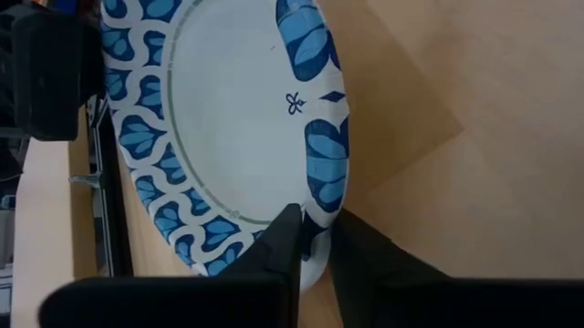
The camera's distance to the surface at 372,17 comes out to 12.9 cm.
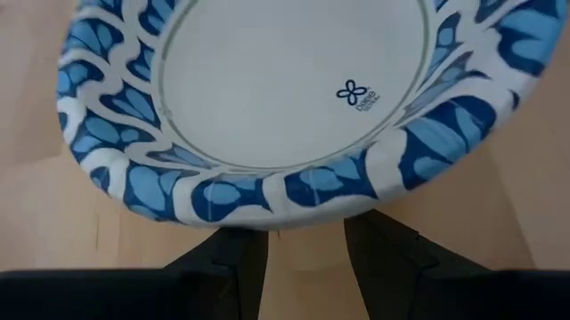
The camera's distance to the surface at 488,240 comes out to 10.8 cm.
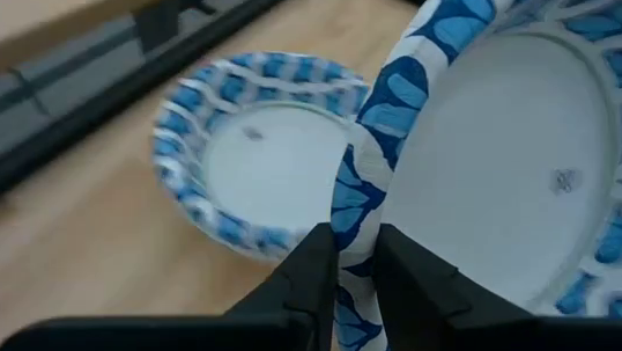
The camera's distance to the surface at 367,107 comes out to 9.1 cm.
